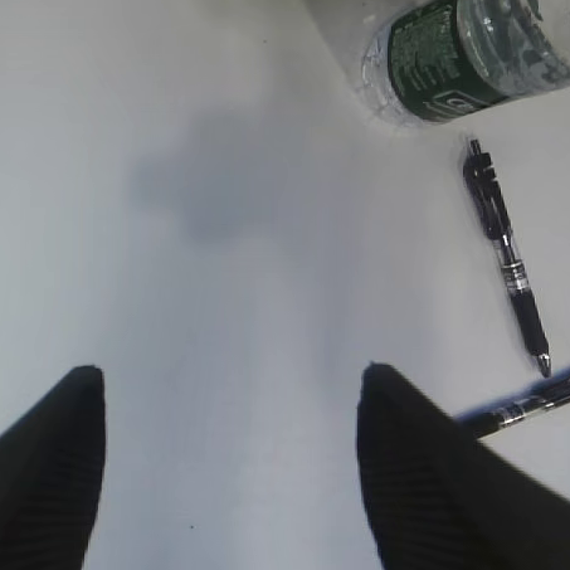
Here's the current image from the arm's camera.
From the wrist camera view, how far is the bottle @ (485, 30) from the fingertips? Use a full sentence.
Answer:
The gap between the jaw tips and the bottle @ (485, 30) is about 207 millimetres.
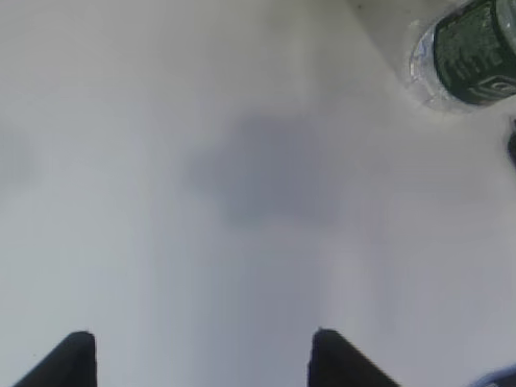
From the wrist camera view, how far is the bottle @ (475, 51) from the fingertips? Use a full sentence.
Answer:
The gap between the jaw tips and the bottle @ (475, 51) is about 235 millimetres.
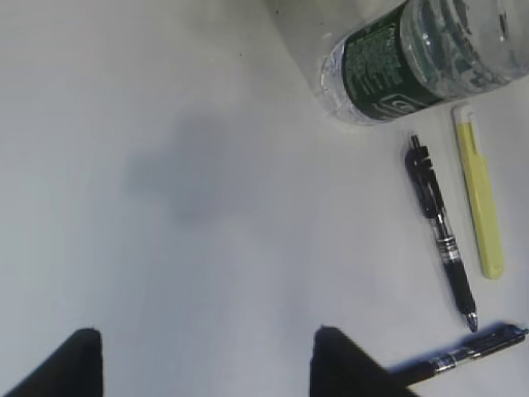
From the wrist camera view, how far is the bottle @ (404, 61) from the fingertips? Use a full sentence.
Answer:
The gap between the jaw tips and the bottle @ (404, 61) is about 204 millimetres.
